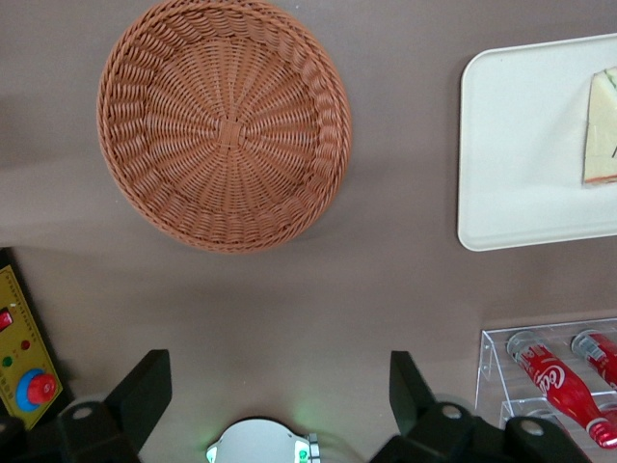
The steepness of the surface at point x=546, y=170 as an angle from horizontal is 0°.
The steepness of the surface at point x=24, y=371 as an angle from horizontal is 89°.
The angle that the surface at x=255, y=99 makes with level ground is 1°.
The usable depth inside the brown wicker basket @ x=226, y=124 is 4.6 cm.
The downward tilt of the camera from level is 69°.
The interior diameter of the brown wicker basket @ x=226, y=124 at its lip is 27.4 cm.
